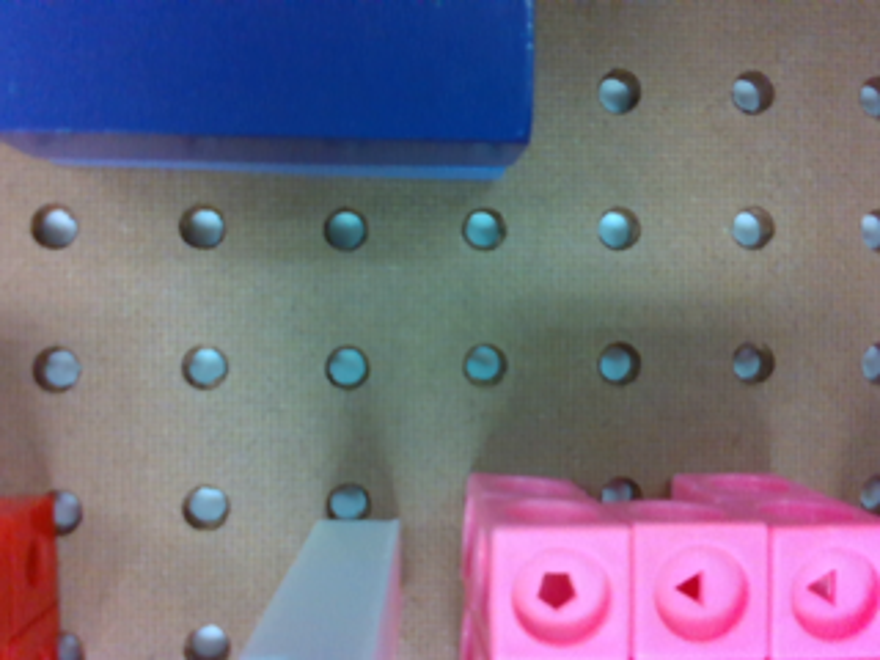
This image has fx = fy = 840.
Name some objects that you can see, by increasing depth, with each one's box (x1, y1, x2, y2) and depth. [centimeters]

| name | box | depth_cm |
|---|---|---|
| pink plastic cube | [674, 476, 880, 660] | 12.1 |
| pink plastic cube | [608, 500, 767, 660] | 12.2 |
| pink plastic cube | [465, 492, 630, 660] | 12.3 |
| blue block | [0, 0, 534, 179] | 12.5 |
| red plastic cube | [0, 495, 58, 646] | 13.9 |

